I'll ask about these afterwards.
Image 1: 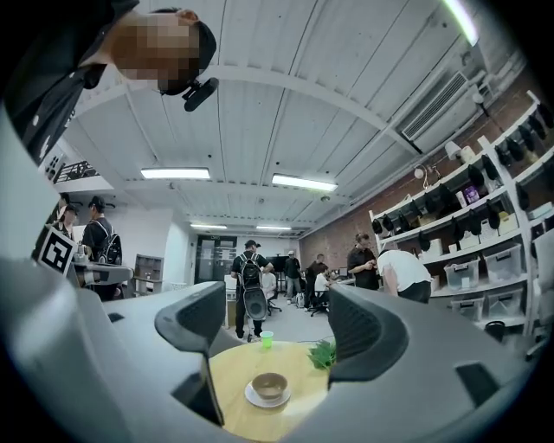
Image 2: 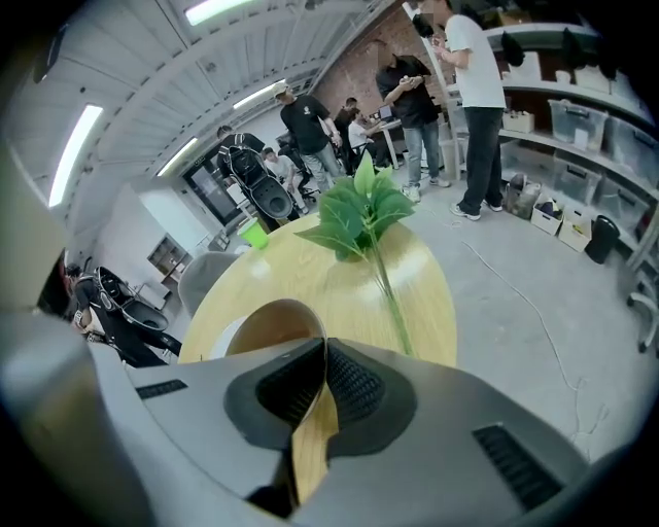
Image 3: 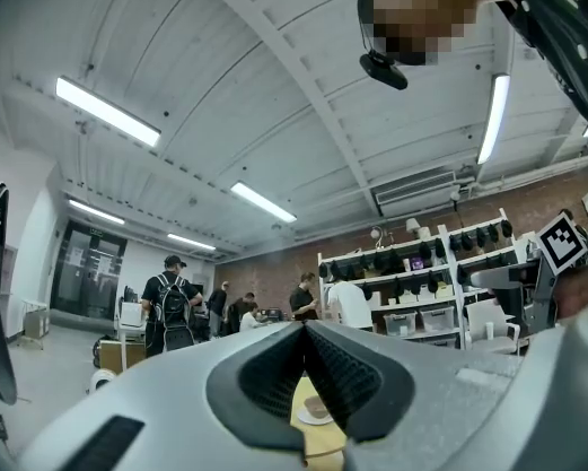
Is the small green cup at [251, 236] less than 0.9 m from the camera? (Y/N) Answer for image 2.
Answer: Y
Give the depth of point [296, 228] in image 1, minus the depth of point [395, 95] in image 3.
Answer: 4.14 m
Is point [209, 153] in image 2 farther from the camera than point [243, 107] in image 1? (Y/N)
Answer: Y
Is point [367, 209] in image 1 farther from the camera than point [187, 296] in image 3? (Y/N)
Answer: Y
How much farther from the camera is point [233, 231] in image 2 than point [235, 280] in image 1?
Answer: 2.60 m
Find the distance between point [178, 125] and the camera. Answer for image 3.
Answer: 1.56 m
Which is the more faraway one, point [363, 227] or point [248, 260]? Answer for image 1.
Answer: Point [363, 227]
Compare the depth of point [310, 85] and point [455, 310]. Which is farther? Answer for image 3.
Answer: Point [455, 310]
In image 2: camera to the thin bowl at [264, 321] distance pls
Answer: 0.13 m
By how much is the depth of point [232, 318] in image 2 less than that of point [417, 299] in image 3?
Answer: 1.66 m
